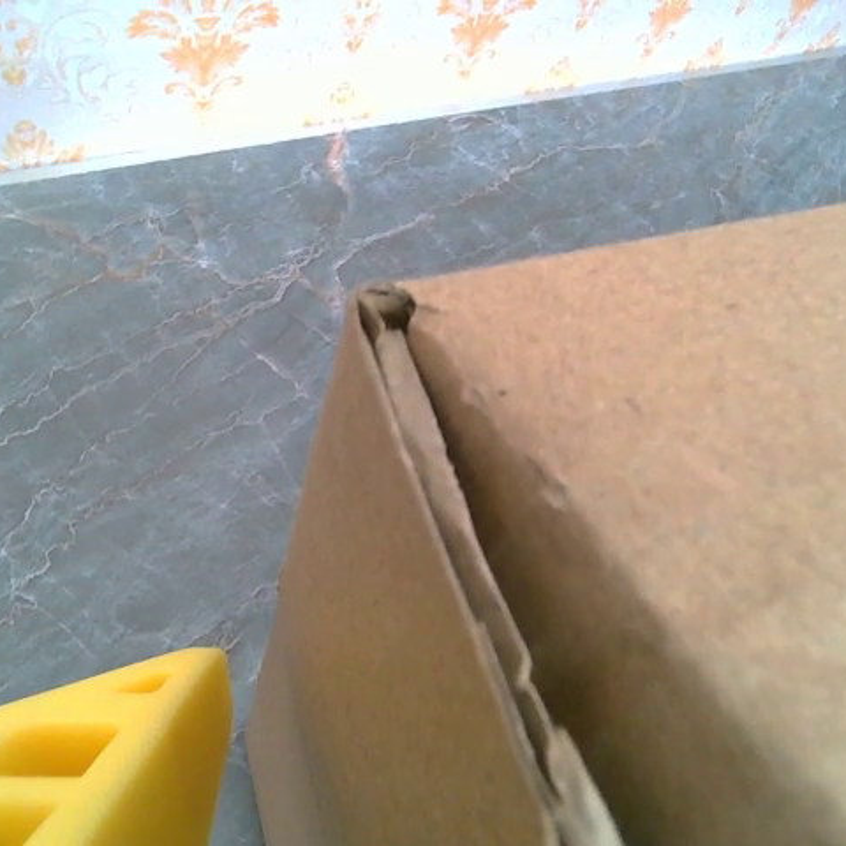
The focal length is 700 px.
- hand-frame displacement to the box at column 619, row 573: Right by 1.8 cm, up by 3.8 cm and back by 2.6 cm
